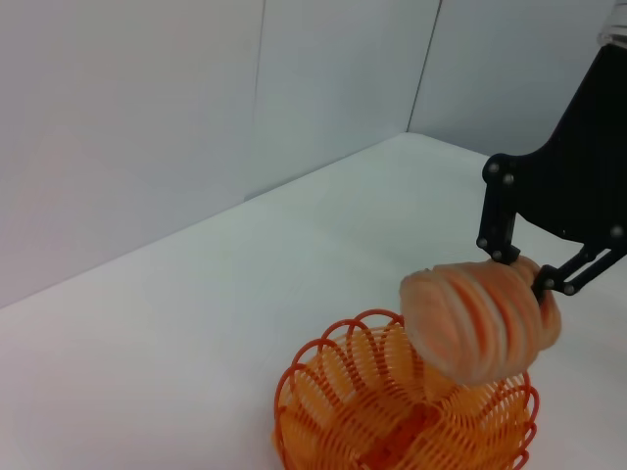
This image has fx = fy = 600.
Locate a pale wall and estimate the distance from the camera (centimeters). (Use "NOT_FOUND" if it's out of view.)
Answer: 197,117, 50.6 centimeters
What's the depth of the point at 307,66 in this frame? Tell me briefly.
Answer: The point at 307,66 appears at a camera distance of 61.0 centimeters.
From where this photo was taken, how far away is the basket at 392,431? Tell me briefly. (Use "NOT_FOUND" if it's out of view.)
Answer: Measured from the camera, the basket at 392,431 is 35.5 centimeters away.
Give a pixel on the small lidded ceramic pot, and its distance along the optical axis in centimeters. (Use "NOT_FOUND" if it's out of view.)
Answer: NOT_FOUND
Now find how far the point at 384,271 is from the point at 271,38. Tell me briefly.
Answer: The distance separating the point at 271,38 and the point at 384,271 is roughly 23.6 centimeters.
